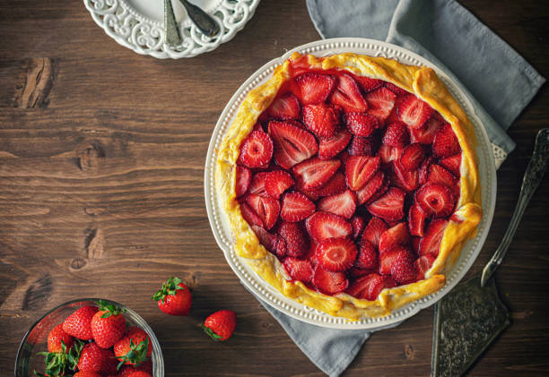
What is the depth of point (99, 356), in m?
0.864
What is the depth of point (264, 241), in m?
0.838
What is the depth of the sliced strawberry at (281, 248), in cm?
83.8
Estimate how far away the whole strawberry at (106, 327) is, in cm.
86.4
